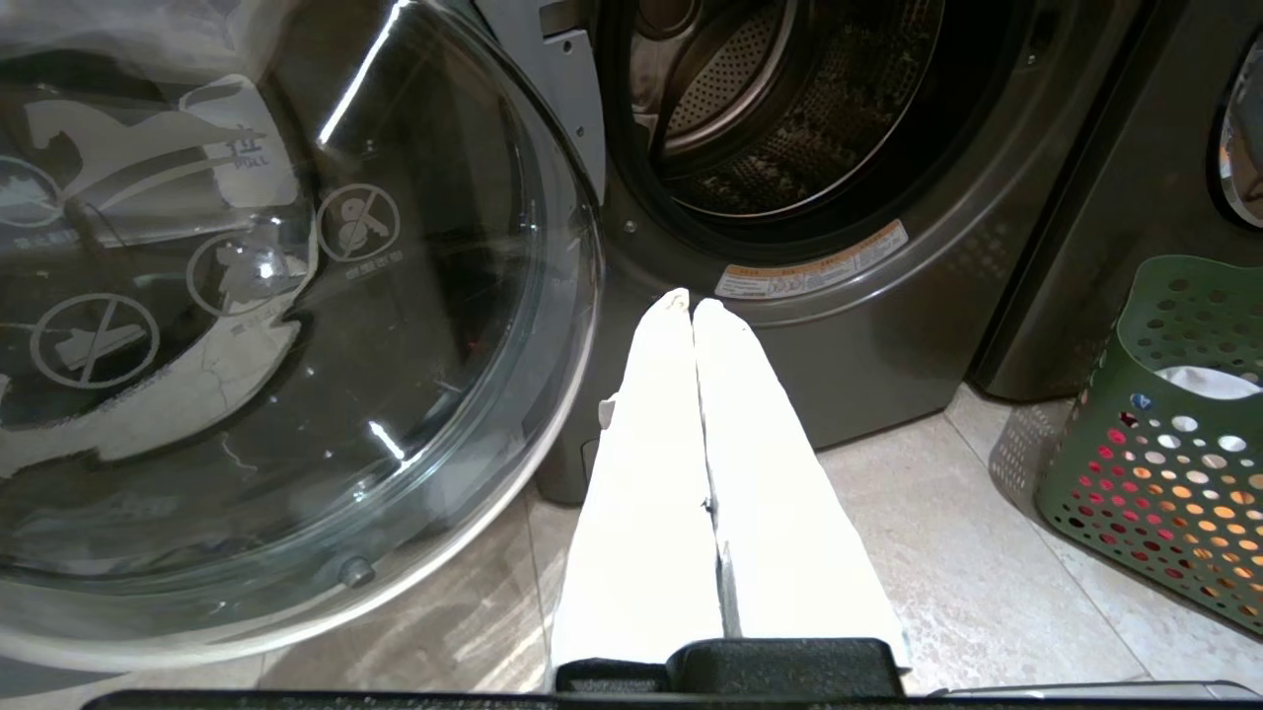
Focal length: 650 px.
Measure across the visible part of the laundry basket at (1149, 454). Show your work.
Real size ≈ 38.5 cm
Edges: (1149, 260), (1149, 578)
Size in the image = 578 - 260 = 318 px
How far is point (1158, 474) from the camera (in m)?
0.688
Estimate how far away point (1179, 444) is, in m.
0.652
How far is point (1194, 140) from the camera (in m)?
0.712
